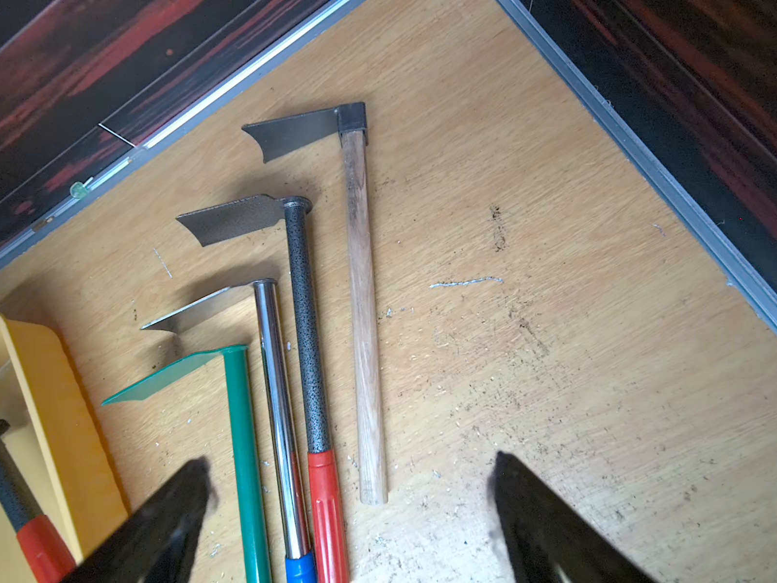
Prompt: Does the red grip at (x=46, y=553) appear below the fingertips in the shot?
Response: Yes.

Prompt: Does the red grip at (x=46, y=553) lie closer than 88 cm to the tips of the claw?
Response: yes

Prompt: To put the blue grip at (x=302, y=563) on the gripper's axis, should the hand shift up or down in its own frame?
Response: Move the gripper down.

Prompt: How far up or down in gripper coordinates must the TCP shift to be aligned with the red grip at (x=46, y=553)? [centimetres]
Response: You'd move 24.2 cm down.

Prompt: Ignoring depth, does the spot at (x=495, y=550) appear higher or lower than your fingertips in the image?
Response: In the image, the spot at (x=495, y=550) appears lower than the fingertips.

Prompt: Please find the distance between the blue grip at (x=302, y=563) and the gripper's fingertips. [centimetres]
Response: Around 26.0 cm, I'd say.

